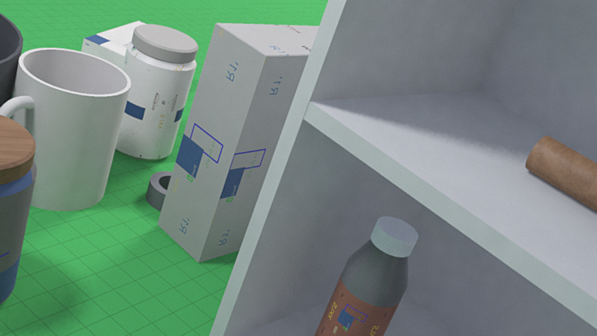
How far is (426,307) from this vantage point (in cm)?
65.0

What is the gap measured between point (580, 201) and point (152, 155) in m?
0.441

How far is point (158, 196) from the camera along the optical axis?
2.179 ft

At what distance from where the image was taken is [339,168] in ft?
1.660

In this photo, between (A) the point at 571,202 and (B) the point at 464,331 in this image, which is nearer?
(A) the point at 571,202

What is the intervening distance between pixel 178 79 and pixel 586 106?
0.376 m

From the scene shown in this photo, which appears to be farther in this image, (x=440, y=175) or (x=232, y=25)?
(x=232, y=25)

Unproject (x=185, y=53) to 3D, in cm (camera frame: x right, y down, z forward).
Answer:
(-11.0, -11.1, 69.6)

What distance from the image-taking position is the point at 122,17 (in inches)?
43.74

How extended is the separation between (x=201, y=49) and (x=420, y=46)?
2.164ft

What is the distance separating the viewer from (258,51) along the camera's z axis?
54.0cm

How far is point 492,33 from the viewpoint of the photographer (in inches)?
21.92

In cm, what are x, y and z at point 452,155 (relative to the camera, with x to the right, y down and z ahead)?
(9.4, -0.8, 43.9)

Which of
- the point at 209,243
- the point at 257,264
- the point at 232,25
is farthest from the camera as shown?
the point at 209,243

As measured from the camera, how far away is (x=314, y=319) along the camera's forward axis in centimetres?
58.2

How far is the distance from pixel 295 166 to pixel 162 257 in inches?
7.80

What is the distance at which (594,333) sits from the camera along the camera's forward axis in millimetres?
548
